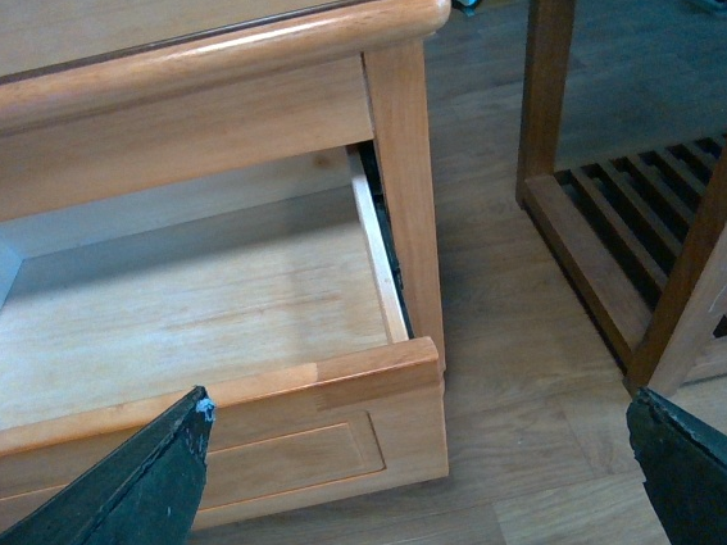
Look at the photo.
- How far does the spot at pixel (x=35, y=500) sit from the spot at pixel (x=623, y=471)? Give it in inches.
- 22.0 inches
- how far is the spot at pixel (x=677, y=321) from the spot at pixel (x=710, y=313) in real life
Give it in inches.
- 1.2 inches
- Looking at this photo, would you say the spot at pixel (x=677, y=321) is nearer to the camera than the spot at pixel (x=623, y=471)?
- yes
